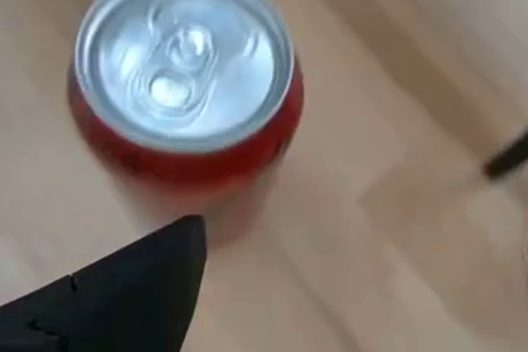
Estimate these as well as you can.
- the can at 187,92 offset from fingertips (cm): left by 4.7; up by 2.6; forward by 2.5
